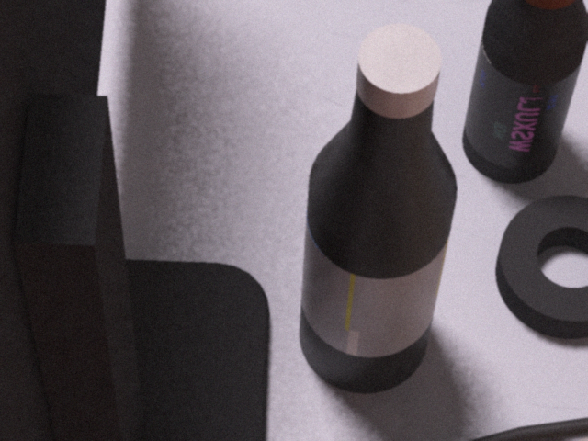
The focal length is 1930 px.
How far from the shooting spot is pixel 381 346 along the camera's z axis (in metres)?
0.839

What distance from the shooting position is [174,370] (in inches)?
34.43

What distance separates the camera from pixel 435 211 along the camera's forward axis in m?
0.759

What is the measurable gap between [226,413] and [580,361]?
16.6 cm

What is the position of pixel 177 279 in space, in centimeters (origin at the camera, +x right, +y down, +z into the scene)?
(-5.4, 2.7, 89.7)

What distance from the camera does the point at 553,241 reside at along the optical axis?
916 millimetres

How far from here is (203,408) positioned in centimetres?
86.6

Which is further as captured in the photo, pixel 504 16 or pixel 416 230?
pixel 504 16

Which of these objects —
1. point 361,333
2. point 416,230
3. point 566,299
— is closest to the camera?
point 416,230

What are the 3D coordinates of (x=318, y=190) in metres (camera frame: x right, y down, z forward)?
(0.010, -0.012, 0.766)

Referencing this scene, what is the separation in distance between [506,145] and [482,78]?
0.042 metres

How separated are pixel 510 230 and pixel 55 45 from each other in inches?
11.19

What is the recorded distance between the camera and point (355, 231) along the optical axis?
0.758 metres

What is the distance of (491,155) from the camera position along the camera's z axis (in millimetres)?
921

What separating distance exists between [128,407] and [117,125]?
22.0 cm

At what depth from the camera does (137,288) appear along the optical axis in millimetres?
894

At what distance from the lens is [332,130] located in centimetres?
95.0

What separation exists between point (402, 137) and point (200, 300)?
0.680ft

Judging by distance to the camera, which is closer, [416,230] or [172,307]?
[416,230]

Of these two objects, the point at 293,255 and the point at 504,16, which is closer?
the point at 504,16

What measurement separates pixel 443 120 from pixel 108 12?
17.9 centimetres

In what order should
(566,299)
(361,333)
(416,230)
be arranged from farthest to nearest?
(566,299)
(361,333)
(416,230)

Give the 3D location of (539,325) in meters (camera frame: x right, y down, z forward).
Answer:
(0.114, 0.049, 0.894)
